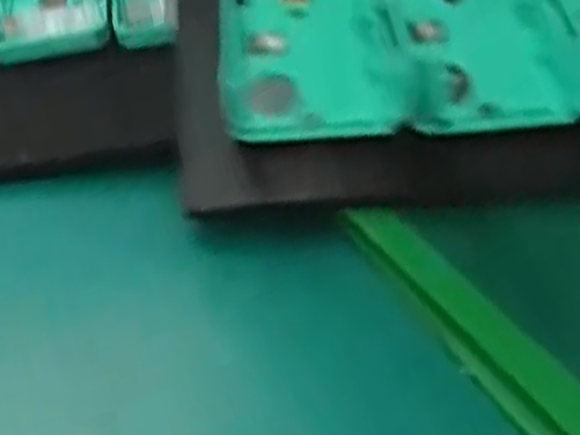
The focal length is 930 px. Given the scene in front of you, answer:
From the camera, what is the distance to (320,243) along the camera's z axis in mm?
461

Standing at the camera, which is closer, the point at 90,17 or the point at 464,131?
the point at 464,131

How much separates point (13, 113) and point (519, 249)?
0.308m

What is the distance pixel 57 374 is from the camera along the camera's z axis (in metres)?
0.507

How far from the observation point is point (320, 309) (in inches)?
18.90

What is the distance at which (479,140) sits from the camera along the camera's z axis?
451 mm

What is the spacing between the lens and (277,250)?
0.464 m

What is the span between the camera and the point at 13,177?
47.0 cm

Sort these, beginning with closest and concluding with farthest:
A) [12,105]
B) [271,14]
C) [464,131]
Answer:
[464,131], [271,14], [12,105]

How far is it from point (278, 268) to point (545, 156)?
0.440 ft

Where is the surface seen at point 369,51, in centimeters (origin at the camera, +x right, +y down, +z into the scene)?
(3.7, -8.0, 45.6)

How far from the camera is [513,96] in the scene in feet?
1.544

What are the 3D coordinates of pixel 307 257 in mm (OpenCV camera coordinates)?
(7, 19, 465)

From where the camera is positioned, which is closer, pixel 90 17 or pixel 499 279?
pixel 499 279

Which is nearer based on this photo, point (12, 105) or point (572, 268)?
point (572, 268)

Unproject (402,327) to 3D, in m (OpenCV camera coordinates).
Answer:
(0.053, 0.054, 0.479)

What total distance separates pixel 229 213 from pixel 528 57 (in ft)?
0.545

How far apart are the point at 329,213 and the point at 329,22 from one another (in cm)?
10.1

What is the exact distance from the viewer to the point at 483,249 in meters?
0.464

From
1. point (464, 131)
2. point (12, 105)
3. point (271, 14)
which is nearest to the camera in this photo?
point (464, 131)

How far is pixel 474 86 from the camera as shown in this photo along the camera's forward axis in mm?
471

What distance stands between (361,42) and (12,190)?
19.4 cm

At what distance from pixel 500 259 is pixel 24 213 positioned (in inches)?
9.37
